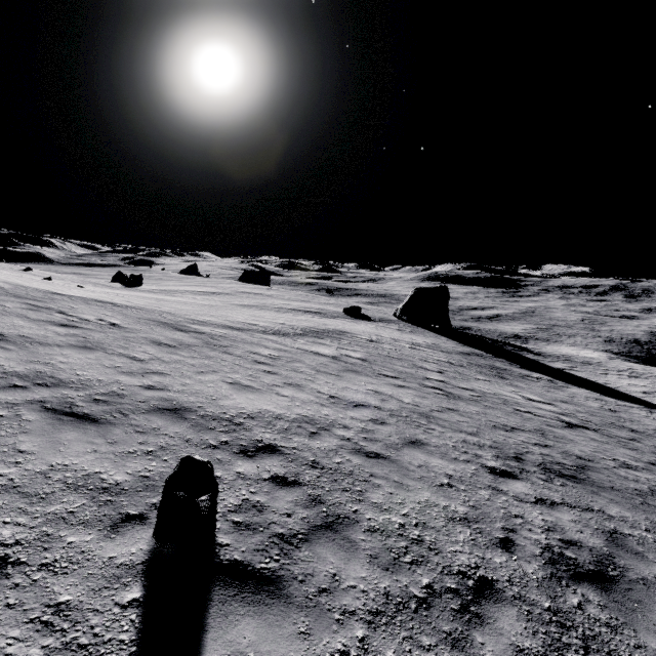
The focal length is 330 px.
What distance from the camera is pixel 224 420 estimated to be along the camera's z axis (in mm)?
7238

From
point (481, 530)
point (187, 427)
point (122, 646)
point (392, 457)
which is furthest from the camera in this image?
point (392, 457)

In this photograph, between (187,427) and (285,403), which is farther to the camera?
(285,403)

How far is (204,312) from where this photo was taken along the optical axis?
23.3 m

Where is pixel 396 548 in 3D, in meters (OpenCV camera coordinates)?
(1.02, 3.32, 4.93)

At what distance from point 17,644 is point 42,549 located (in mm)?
969

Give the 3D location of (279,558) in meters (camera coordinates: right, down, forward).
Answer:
(-0.63, 3.00, 4.27)

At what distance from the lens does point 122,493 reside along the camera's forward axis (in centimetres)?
456

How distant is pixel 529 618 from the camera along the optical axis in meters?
4.35

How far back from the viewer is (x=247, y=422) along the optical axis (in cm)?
741

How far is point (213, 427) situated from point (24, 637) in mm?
4103

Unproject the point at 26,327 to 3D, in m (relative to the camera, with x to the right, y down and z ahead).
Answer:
(-8.64, -0.01, 9.38)

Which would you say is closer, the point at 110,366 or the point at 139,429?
the point at 139,429

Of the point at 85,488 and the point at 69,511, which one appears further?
the point at 85,488

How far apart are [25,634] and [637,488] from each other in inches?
515

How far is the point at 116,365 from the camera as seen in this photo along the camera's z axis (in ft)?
28.1

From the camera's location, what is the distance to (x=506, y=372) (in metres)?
24.5

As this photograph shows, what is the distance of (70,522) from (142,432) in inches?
86.9

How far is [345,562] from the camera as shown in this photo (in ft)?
14.7

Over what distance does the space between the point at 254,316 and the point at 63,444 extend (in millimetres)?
21833

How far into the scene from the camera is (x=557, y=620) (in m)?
4.42

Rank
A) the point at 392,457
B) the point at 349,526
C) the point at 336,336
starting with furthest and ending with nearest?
the point at 336,336
the point at 392,457
the point at 349,526

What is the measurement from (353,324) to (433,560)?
2928 centimetres
